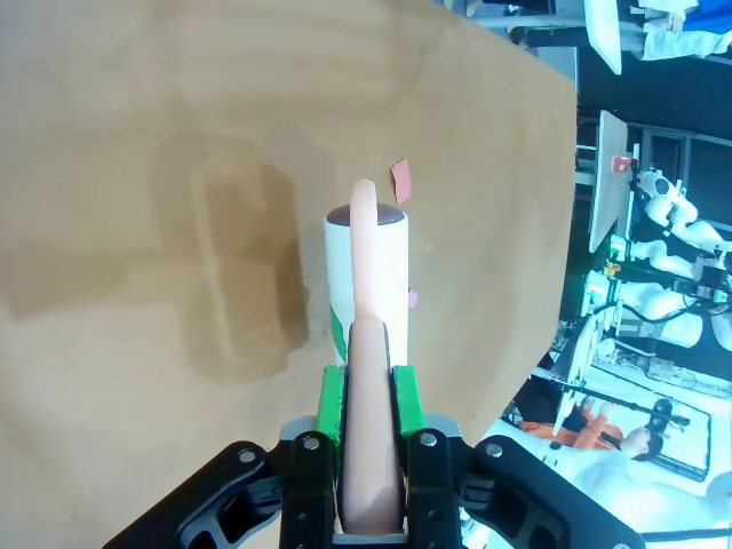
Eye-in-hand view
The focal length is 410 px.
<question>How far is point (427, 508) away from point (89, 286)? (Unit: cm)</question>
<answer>16 cm</answer>
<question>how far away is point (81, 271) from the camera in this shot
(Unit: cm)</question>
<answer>15 cm</answer>
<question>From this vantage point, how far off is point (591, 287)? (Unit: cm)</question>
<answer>169 cm</answer>
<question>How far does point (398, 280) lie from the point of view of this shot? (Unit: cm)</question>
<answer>20 cm</answer>
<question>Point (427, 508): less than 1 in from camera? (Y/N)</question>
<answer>N</answer>
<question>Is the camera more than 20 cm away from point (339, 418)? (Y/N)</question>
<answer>N</answer>
